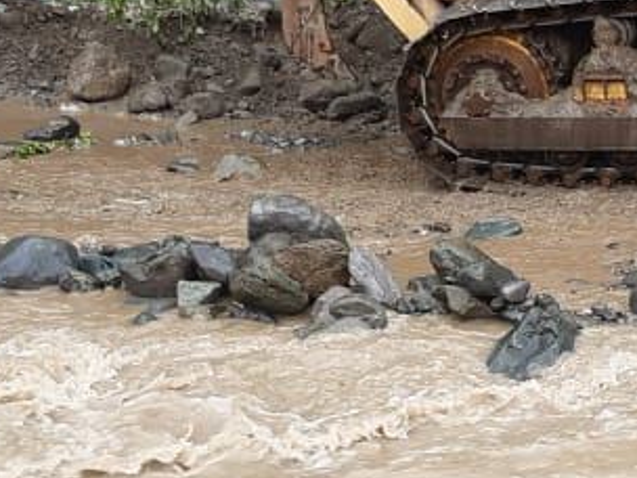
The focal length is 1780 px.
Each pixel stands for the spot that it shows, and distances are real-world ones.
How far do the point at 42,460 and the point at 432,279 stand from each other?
1.84m

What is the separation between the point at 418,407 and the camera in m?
5.65

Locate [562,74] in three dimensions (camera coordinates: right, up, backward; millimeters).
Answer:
(1184, 798, -8564)

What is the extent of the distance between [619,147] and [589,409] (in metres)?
2.85

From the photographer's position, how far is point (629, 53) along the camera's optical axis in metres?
8.28

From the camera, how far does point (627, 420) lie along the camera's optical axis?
5.50m

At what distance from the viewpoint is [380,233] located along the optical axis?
7.88 metres

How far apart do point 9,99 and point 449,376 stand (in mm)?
6002

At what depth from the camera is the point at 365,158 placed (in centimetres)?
967

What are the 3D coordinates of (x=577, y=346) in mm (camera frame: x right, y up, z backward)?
(896, -374, -6117)

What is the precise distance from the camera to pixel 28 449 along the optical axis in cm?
552

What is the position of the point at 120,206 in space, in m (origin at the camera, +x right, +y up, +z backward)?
(-0.92, 0.15, -8.55)

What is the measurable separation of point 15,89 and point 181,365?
5.69 meters

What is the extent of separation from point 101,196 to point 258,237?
186 centimetres

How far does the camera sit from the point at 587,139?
828cm

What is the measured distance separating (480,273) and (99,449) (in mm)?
1696

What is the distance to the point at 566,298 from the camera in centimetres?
671

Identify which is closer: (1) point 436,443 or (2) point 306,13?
(1) point 436,443

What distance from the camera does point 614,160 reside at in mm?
8453
